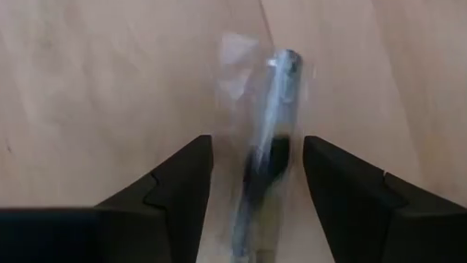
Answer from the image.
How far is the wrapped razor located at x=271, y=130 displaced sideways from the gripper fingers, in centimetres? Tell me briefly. It comes to 0.4 centimetres to the right.
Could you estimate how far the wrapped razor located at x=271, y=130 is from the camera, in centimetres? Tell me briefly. Around 10.8 centimetres.
